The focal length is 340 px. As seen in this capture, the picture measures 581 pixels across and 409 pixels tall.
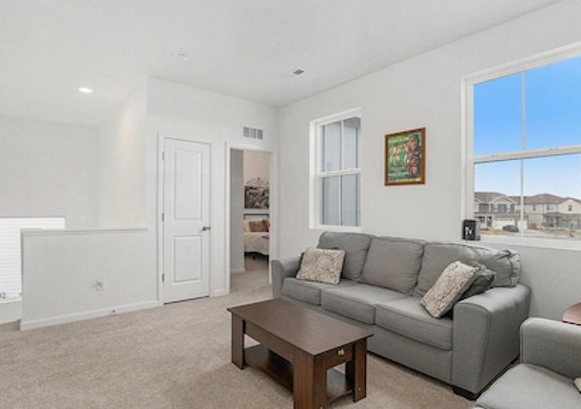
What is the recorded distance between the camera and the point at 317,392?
1833mm

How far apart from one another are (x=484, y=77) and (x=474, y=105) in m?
0.24

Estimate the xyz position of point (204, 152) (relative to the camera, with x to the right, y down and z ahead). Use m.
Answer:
(-1.16, -0.67, 4.63)

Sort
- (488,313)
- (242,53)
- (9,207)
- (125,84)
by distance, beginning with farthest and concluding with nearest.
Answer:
1. (9,207)
2. (125,84)
3. (242,53)
4. (488,313)

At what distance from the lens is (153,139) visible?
4193mm

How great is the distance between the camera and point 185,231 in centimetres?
445

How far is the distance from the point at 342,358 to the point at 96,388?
1.64m

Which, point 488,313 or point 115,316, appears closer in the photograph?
point 488,313

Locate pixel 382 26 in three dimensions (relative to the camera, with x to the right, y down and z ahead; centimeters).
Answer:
(78, -149, 306)

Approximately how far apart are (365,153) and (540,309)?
2284 millimetres

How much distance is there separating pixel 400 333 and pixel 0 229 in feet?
21.3

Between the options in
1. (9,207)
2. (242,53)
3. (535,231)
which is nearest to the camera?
(535,231)

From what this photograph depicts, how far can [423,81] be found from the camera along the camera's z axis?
140 inches

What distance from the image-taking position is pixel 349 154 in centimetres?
449

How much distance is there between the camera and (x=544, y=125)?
2.87 m

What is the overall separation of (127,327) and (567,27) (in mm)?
4520

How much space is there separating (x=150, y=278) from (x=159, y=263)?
0.20 meters

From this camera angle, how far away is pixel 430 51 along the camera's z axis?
351cm

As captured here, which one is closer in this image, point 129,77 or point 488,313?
point 488,313

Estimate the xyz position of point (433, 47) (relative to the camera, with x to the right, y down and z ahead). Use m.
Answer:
(1.36, -1.48, 3.45)

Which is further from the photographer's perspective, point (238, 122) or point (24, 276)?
point (238, 122)

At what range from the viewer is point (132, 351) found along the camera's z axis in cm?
275

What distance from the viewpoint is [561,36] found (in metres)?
2.71
